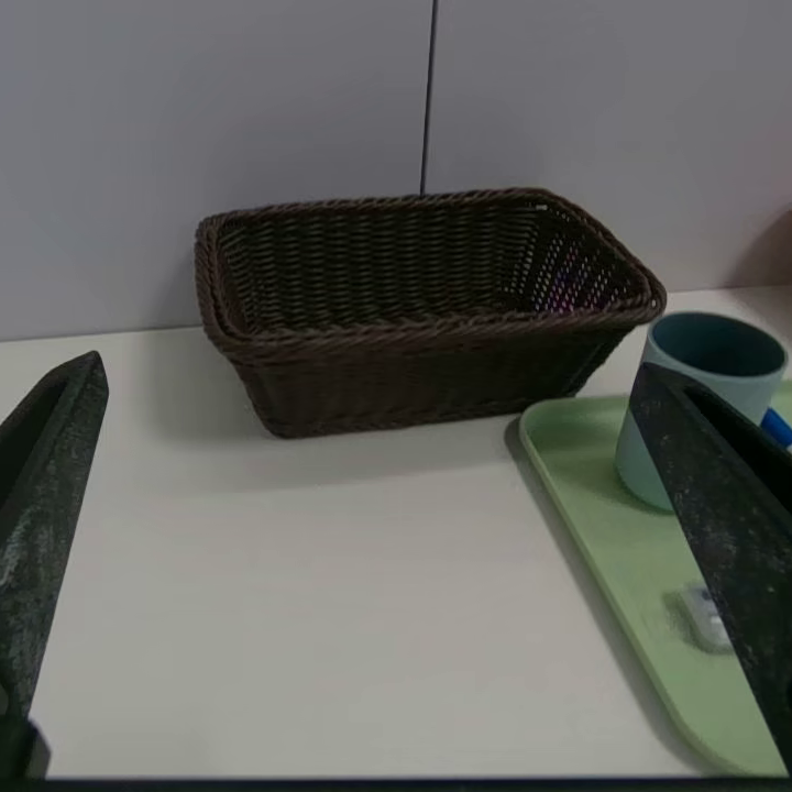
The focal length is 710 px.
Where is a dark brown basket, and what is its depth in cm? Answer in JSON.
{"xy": [404, 304], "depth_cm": 60.0}
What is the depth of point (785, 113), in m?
0.562
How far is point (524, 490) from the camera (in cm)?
44.8
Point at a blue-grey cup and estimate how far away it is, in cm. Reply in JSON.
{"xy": [706, 344], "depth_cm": 41.4}
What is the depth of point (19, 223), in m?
0.549
